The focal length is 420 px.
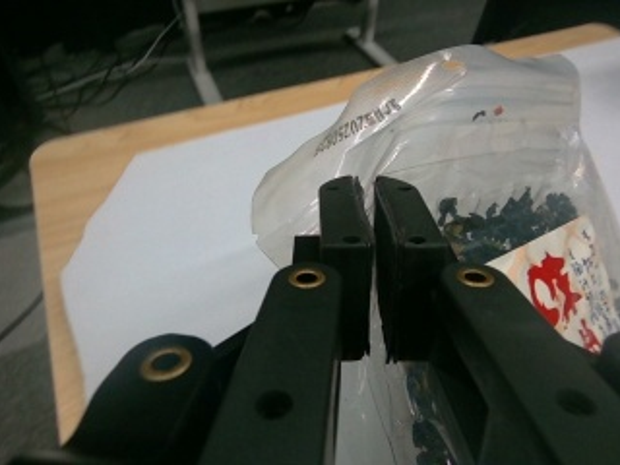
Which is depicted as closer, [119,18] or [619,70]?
[619,70]

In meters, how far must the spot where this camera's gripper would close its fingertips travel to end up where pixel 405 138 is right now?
0.05

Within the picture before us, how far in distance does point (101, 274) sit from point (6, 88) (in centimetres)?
129.1

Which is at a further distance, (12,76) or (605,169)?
(12,76)

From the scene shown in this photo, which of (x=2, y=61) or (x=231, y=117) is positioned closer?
(x=231, y=117)

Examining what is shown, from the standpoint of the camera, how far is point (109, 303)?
271mm

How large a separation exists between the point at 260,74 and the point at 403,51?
69.7 cm

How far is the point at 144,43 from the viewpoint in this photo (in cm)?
189.0

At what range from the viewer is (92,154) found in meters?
0.40

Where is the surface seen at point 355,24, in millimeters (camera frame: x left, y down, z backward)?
(-236, -1065, -2135)

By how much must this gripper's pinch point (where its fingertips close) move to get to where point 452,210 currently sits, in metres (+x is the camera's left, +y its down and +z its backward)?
(-0.039, -0.003, -0.041)

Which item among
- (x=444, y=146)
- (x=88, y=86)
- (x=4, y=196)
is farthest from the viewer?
(x=88, y=86)

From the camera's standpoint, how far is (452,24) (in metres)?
2.18

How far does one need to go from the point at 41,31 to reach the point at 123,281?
190.0cm

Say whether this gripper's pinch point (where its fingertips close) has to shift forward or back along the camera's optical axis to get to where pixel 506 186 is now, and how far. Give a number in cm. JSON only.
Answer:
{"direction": "forward", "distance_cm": 4.7}

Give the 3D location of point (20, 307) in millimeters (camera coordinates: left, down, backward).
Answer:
(695, 180, -1053)

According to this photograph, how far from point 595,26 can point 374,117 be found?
28.09 inches

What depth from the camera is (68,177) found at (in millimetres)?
377

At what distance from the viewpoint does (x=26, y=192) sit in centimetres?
131.3

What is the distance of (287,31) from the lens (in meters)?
2.04

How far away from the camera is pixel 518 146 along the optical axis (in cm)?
15.8

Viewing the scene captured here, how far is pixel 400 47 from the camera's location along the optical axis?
1970 mm

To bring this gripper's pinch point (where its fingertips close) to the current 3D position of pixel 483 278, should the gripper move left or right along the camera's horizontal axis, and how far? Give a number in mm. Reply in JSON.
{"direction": "right", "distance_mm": 21}

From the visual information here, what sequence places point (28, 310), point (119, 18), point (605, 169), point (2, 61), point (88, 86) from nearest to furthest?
point (605, 169) → point (28, 310) → point (2, 61) → point (88, 86) → point (119, 18)

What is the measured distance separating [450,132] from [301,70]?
5.819ft

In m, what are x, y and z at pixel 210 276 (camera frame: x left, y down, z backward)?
(0.066, 0.029, -0.285)

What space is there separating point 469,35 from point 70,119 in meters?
1.85
